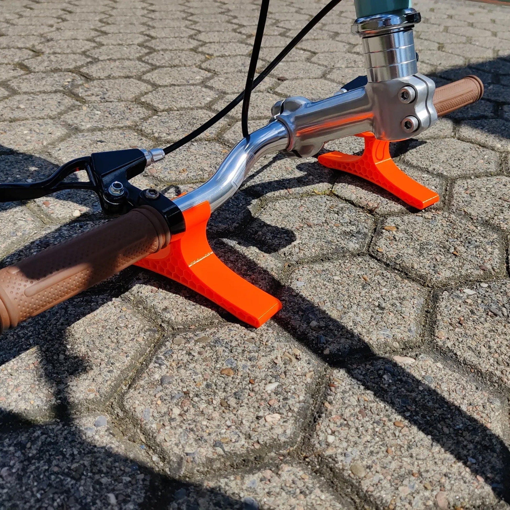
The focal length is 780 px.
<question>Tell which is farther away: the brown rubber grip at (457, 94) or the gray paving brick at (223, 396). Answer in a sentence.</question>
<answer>Of the brown rubber grip at (457, 94) and the gray paving brick at (223, 396), the one sitting further away is the brown rubber grip.</answer>
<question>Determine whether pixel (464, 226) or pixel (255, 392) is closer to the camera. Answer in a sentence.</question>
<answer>Between pixel (464, 226) and pixel (255, 392), the one more in the foreground is pixel (255, 392).</answer>
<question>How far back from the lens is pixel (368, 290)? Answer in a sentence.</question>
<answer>From where the picture was taken, pixel (368, 290) is about 0.747m away.</answer>
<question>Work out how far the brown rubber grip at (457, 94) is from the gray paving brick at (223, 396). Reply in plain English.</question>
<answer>Straight-line distance, the brown rubber grip at (457, 94) to the gray paving brick at (223, 396): 0.463m.</answer>
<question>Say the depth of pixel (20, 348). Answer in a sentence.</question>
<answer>From the look of it, pixel (20, 348) is 0.673m from the camera.</answer>
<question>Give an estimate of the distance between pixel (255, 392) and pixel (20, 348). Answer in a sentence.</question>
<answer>Measured point to point, pixel (255, 392) and pixel (20, 348) are 0.207m apart.</answer>
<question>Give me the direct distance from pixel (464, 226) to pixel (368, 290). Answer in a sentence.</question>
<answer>Between pixel (464, 226) and pixel (368, 290), the distance is 0.165m.</answer>
